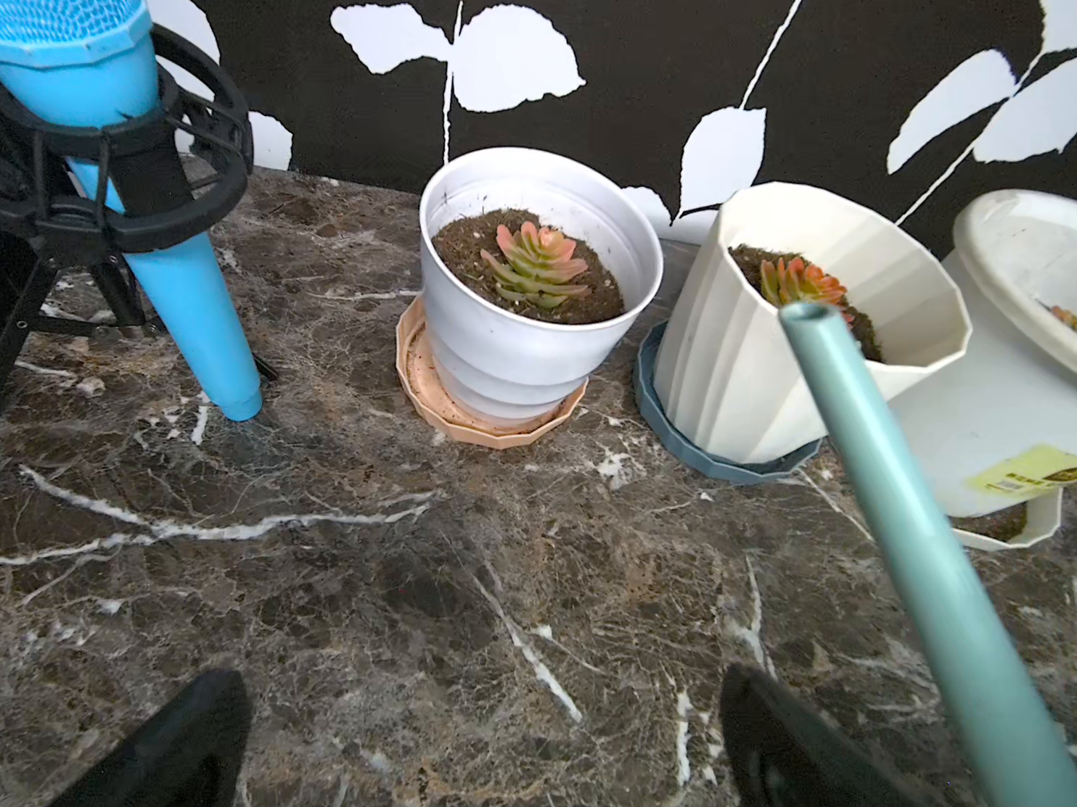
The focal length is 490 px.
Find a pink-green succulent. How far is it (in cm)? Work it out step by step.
Pixel: (540, 267)
Opposite edges: (521, 228), (552, 307)
Size in pixels = sqrt((552 - 521)**2 + (307 - 228)**2) = 85 px
True size ~ 5.0 cm
Depth = focal length * true size / size in pixels = 490 * 5.0 / 85 = 28.8 cm
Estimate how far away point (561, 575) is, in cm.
27.9
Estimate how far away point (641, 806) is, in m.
0.23
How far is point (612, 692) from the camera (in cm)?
25.0
